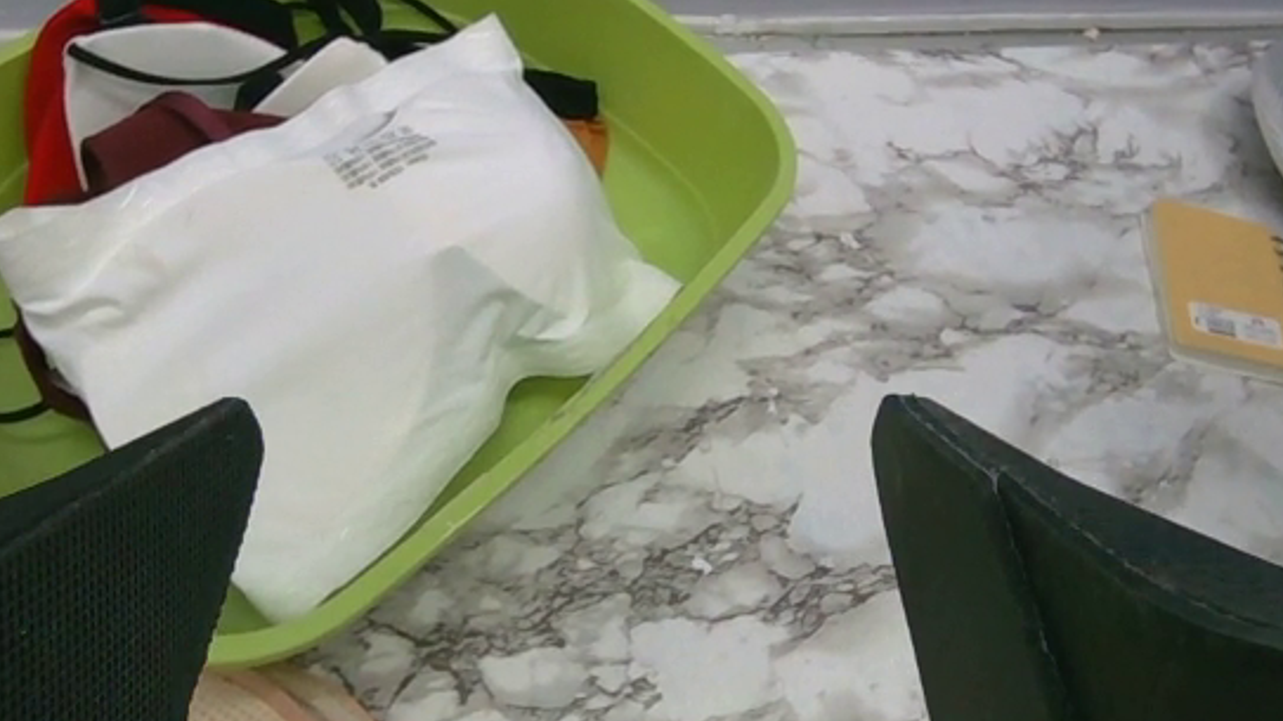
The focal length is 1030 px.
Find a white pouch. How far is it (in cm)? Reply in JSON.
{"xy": [372, 261], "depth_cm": 37.8}
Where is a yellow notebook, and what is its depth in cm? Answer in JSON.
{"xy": [1220, 261], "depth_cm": 57.4}
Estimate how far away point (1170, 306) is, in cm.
55.1
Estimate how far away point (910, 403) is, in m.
0.140
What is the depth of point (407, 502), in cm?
38.2
